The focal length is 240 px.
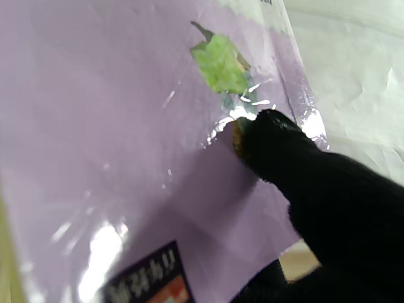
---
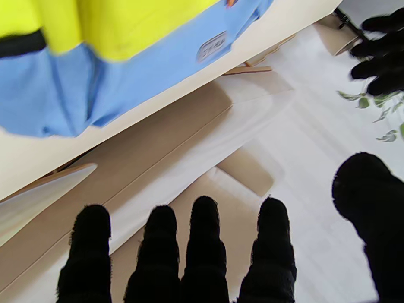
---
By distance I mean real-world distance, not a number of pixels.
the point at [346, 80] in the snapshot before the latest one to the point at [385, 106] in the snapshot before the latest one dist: 14.9 centimeters
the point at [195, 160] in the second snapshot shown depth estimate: 51.9 centimeters
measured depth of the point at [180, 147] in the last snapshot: 52.8 centimeters
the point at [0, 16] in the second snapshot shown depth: 10.6 centimeters
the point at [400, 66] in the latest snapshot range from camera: 20.9 centimeters
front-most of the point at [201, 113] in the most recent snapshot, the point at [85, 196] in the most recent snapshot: the point at [85, 196] in the most recent snapshot
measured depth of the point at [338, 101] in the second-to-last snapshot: 57.8 centimeters
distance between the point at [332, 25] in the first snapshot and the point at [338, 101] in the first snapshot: 21.5 centimeters
